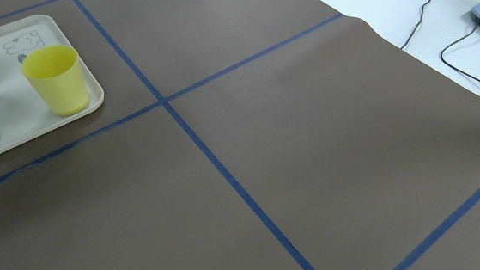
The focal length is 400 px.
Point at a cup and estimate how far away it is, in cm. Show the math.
Pixel: (53, 70)
Edges: (39, 94), (80, 64)
Size in the image = sqrt((80 - 39)**2 + (94 - 64)**2) = 51 px
Actual size ~ 7.1 cm
Depth = focal length * actual size / size in the image = 400 * 7.1 / 51 = 55.7 cm
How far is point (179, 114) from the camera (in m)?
0.605
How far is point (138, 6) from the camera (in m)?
0.804
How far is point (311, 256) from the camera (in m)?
0.455
